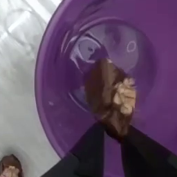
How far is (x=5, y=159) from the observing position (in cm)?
23.2

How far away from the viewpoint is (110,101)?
0.096 meters

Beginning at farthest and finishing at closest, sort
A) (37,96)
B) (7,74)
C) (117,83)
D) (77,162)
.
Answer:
(7,74) → (37,96) → (117,83) → (77,162)

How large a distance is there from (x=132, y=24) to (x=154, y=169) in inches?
6.31

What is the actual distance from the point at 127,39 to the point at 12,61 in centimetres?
11.5

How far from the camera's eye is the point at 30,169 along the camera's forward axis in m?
0.249

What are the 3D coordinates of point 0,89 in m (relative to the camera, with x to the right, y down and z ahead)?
(-0.090, 0.001, 0.230)

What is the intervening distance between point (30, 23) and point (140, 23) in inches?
4.20

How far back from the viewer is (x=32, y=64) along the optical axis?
0.759 ft

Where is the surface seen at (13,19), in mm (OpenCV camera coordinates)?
(-73, -67, 222)

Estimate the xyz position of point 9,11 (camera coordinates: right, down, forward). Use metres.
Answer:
(-0.077, -0.074, 0.220)

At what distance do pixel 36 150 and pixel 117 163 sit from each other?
0.432 ft

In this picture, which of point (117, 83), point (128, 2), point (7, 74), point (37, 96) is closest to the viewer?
point (117, 83)

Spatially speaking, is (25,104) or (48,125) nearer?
(48,125)

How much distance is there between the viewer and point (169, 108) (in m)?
0.188

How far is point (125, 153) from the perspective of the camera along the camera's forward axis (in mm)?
93

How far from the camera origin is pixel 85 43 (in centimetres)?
21.3

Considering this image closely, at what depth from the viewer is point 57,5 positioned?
0.743ft

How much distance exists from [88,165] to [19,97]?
18.4cm

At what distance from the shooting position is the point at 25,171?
0.249m

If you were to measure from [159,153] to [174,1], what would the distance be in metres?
0.129

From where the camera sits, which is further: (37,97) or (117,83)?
(37,97)

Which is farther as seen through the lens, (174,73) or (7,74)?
(7,74)
